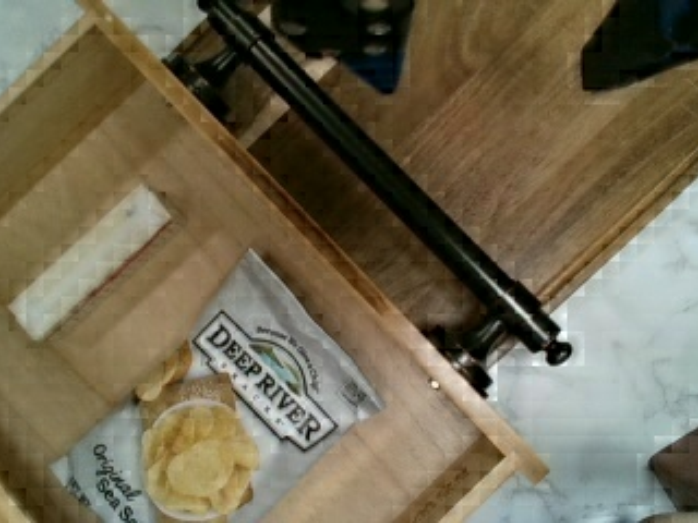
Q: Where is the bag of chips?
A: The bag of chips is inside the wooden drawer, near a white block-like object.
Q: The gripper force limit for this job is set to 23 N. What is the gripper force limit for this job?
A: The gripper force limit is 23 N.
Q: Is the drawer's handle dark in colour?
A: Yes, the drawer's handle is dark, close to black.
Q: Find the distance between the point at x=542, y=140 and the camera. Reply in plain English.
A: 0.443 m, roughly.
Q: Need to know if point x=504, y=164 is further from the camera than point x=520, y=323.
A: Yes.
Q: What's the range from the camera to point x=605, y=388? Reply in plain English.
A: Around 0.441 m.
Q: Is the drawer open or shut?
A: Open
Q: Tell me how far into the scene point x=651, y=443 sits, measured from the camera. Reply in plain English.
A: About 0.437 m.
